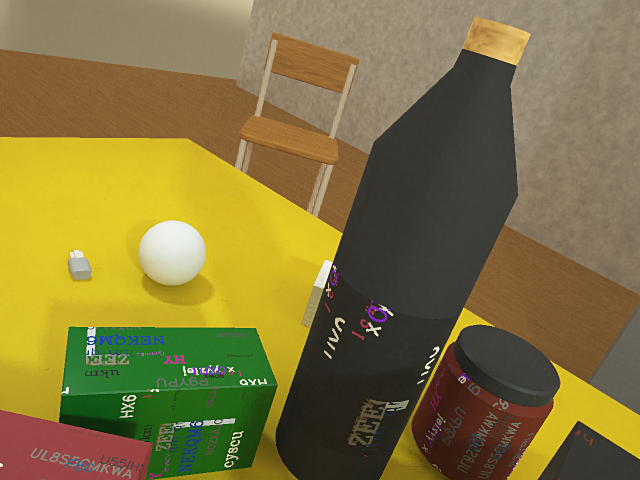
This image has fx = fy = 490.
measured distance the bottle seen at (406, 264) to the ball seen at (172, 253) ... 27.9 cm
farther item, the plug seen at (79, 265) vs the box seen at (171, 393) ... The plug
estimated depth of the ball seen at (172, 253) ... 47.0 cm
the bottle seen at (406, 264) depth value ... 26.6 cm
the surface at (163, 310) depth (from camera) ... 46.8 cm
the surface at (62, 449) vs the surface at (342, 360) closest ... The surface at (62, 449)
3D dist the plug seen at (79, 265) to the box seen at (171, 393) ... 25.1 cm
